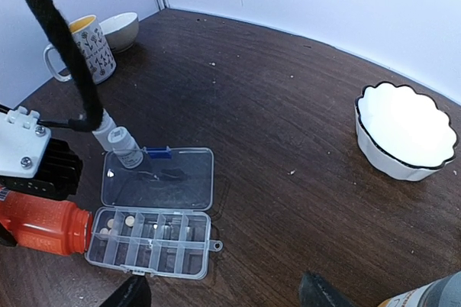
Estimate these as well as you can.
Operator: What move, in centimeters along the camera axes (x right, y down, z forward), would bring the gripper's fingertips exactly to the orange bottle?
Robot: (-15.6, 1.0, 9.1)
